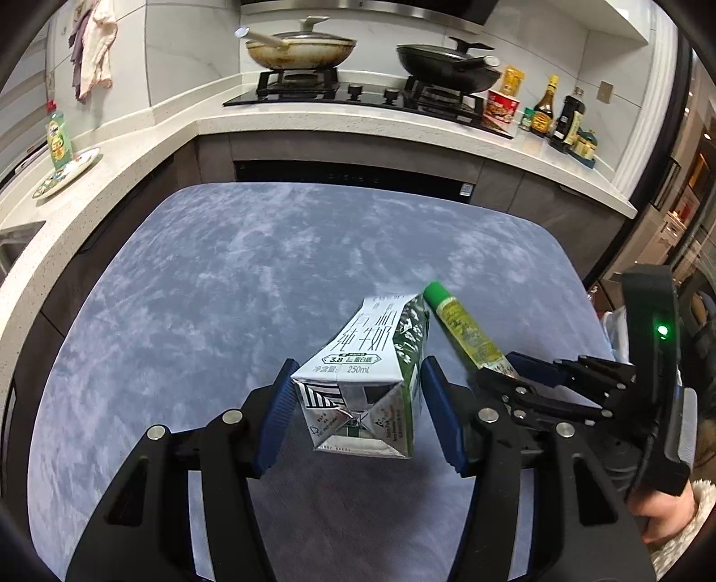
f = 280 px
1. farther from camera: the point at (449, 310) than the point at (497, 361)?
Yes
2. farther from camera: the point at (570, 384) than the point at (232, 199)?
No
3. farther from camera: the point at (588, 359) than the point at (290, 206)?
No
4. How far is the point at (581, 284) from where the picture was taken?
31.8 centimetres
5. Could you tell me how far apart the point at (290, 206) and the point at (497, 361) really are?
31.2 centimetres
